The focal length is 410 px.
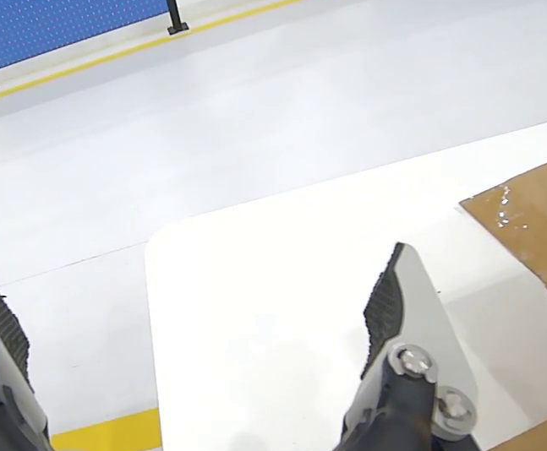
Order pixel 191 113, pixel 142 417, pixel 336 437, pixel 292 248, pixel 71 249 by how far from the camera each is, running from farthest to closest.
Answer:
pixel 191 113, pixel 71 249, pixel 142 417, pixel 292 248, pixel 336 437

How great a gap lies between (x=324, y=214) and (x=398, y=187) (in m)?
0.098

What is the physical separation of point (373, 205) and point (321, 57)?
186.2 centimetres

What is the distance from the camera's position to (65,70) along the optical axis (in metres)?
2.434

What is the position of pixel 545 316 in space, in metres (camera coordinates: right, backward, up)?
(0.240, -0.409, -0.081)

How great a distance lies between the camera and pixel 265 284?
44.6 centimetres

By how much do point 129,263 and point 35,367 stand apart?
455 mm

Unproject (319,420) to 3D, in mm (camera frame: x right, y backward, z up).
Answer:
(38, -349, -162)

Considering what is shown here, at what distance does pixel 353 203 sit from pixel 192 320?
0.781ft

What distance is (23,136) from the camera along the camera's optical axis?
1.963 meters

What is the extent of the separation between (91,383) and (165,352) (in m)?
0.873

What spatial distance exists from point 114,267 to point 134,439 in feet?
1.887

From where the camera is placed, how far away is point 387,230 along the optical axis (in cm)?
48.6

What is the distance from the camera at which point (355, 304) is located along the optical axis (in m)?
0.424

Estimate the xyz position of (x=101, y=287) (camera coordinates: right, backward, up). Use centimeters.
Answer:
(-58.2, -130.5, -21.5)

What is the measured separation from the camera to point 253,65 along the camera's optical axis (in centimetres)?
217.8

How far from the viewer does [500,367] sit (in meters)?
0.377

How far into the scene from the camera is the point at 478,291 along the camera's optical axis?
0.428 m

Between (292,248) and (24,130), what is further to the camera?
(24,130)

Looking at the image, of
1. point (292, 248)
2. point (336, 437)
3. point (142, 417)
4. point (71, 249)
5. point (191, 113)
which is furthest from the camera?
point (191, 113)

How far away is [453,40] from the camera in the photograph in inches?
84.86

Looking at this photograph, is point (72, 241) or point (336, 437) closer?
point (336, 437)

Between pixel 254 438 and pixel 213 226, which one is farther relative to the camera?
pixel 213 226
